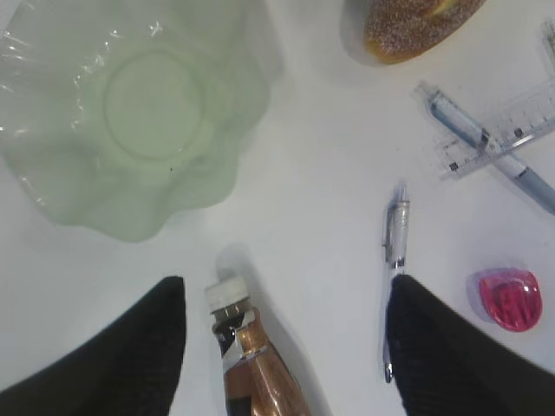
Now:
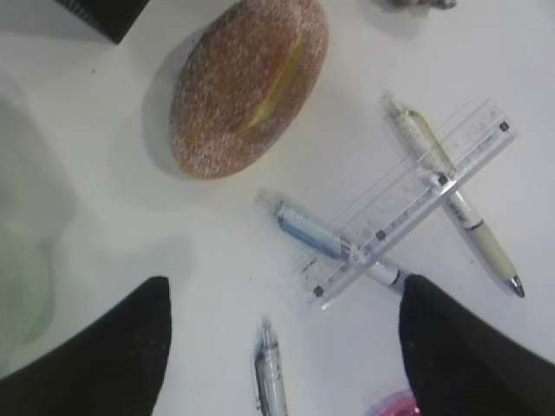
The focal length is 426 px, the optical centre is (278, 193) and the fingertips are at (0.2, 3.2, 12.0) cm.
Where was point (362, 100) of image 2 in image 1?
[525, 21]
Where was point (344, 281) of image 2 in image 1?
[478, 164]
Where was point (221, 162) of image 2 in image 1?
[403, 41]
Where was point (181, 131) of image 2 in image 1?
[381, 11]
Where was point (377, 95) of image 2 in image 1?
[540, 20]
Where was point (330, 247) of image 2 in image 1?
[471, 135]
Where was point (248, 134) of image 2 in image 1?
[432, 18]
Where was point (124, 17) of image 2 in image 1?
out of view
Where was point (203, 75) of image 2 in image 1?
out of view
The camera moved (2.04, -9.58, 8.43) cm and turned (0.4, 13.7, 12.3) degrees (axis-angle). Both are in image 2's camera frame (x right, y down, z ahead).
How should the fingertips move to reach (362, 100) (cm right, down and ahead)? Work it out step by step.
Same point in image 1: (525, 21)
Lens distortion: small
Without the rotation = (525, 21) rotated by (-0.4, -13.7, -12.3) degrees = (367, 6)
Shift in y = 6 - 100 = -94 px
Pixels from centre = 6 - 193 = -187 px
Depth = (focal length * move down - pixels from centre * move ahead) / shift = (426 * (-9.58) - (-187) * 8.43) / (-94) = (-4081.08 - (-1576.41)) / (-94) = -2504.67 / (-94) = 26.6 cm
Right of the camera = (x - centre x) * depth / focal length = (362 - 278) * 26.6 / 426 = 5.2 cm
Down from the camera = (y - centre y) * depth / focal length = (100 - 193) * 26.6 / 426 = -5.8 cm
Offset = (right, down, depth) - fingertips = (5.2, -5.8, 26.6) - (0.2, 3.2, 12.0) = (5.0, -9.0, 14.6) cm
Between the fingers? no
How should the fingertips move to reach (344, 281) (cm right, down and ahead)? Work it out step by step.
Same point in image 1: (478, 164)
Lens distortion: small
Without the rotation = (478, 164) rotated by (-0.4, -13.7, -12.3) degrees = (356, 141)
Shift in y = 141 - 281 = -140 px
Pixels from centre = 141 - 193 = -52 px
Depth = (focal length * move down - pixels from centre * move ahead) / shift = (426 * (-9.58) - (-52) * 8.43) / (-140) = (-4081.08 - (-438.36)) / (-140) = -3642.72 / (-140) = 26.0 cm
Right of the camera = (x - centre x) * depth / focal length = (344 - 278) * 26.0 / 426 = 4.0 cm
Down from the camera = (y - centre y) * depth / focal length = (281 - 193) * 26.0 / 426 = 5.4 cm
Offset = (right, down, depth) - fingertips = (4.0, 5.4, 26.0) - (0.2, 3.2, 12.0) = (3.8, 2.2, 14.0) cm
Between the fingers? no
